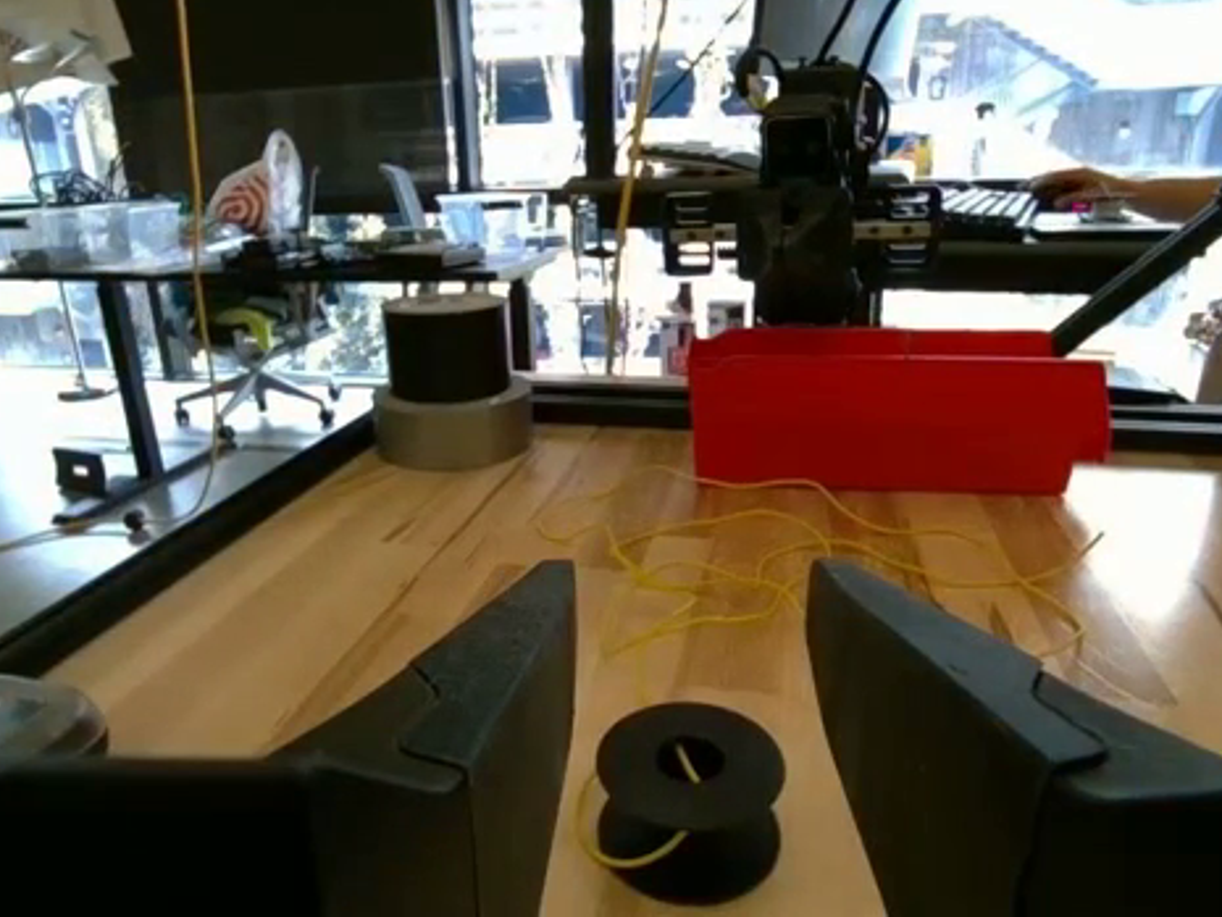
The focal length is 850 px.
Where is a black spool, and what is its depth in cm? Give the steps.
Pixel: (721, 807)
Edge pixels: (608, 804), (773, 804)
Apparent span = 773 - 608 = 165 px
True span ≈ 5.6 cm
Depth = focal length * true span / apparent span = 850 * 5.6 / 165 = 28.8 cm
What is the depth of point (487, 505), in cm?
62.9
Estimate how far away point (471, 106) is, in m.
3.086
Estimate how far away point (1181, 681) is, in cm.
41.1
